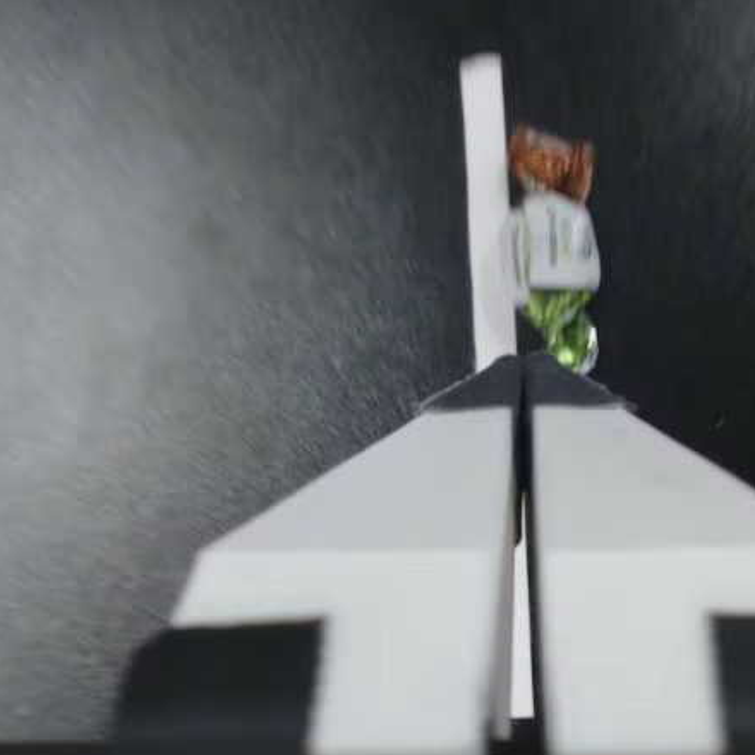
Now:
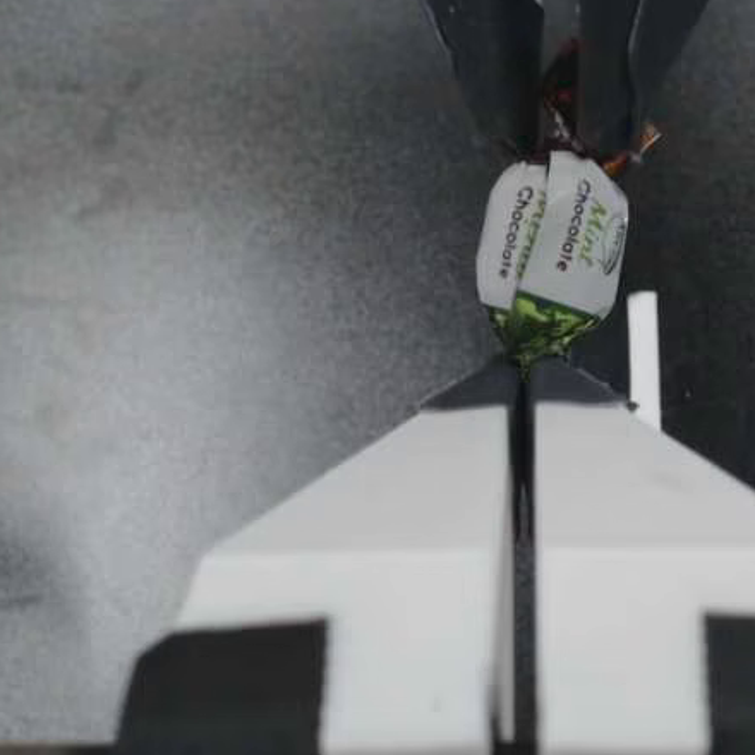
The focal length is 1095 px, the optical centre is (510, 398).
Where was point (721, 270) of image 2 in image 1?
[593, 24]
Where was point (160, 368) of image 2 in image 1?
out of view
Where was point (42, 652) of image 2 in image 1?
out of view
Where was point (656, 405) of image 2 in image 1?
[502, 232]
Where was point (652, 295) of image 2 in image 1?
[493, 67]
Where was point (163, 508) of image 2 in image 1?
out of view
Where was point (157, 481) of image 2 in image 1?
out of view
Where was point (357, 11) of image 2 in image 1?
out of view
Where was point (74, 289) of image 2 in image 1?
out of view
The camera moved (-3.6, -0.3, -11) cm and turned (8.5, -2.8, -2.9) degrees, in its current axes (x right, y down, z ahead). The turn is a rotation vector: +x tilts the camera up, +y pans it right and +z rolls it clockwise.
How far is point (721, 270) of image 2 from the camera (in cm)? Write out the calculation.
In image 1: (593, 24)
Lens distortion: small
With the camera's turn undone = (593, 24) rotated by (-8.5, 2.8, 2.9) degrees = (657, 202)
Shift in y = 202 - 270 = -68 px
Pixels from centre = 202 - 398 = -196 px
Depth = (focal length × move down - pixels from centre × move ahead) / shift = (1095 × (-0.3) - (-196) × (-11)) / (-68) = (-328.5 - 2156) / (-68) = -2484.5 / (-68) = 36.5 cm
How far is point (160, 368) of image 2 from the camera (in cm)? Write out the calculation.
In image 1: out of view, so can't triangulate
Depth ≈ 36.6 cm
